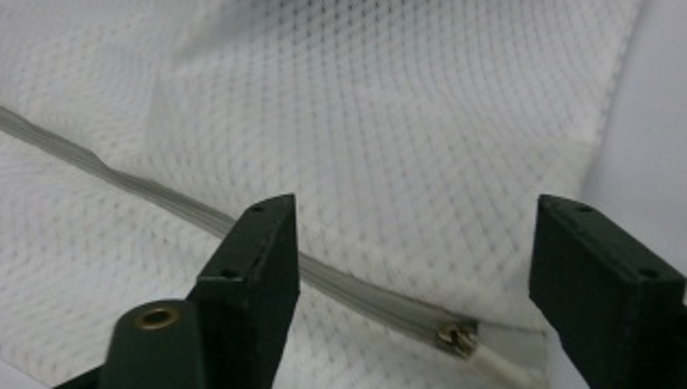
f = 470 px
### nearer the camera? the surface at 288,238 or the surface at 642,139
surface at 288,238

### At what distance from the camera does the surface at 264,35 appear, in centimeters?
21.8

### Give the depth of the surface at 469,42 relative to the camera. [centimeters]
23.2

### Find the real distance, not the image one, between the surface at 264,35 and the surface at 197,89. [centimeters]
4.1

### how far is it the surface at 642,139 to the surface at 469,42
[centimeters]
9.2

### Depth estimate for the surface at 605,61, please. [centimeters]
21.8

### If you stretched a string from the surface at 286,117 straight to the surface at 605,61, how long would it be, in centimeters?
15.5

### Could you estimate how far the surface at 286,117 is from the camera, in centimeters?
19.7

